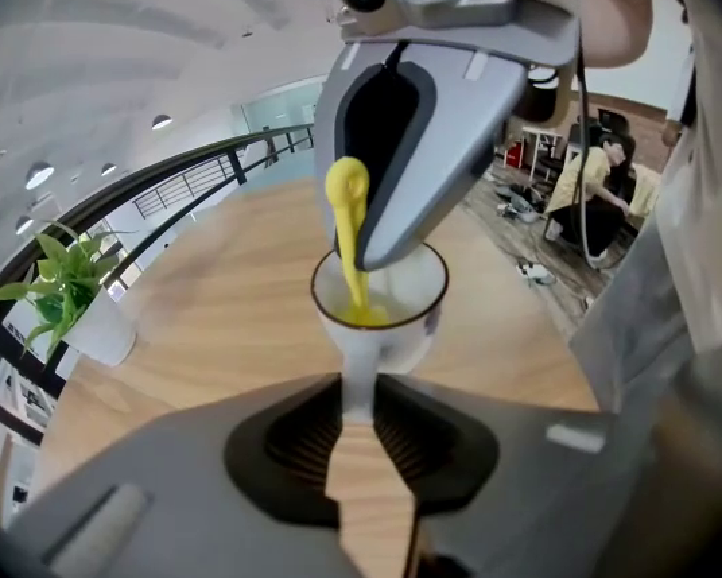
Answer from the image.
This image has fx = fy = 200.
Relative to the spot at pixel (245, 403), how far back does the spot at pixel (224, 182) sit?
=> About 926 mm.
Relative to the spot at pixel (217, 297), how far back does the spot at pixel (205, 247) sit?
=> About 139 mm.
How far away does the spot at pixel (528, 357) sit from the point where this was shot?
=> About 150 mm.
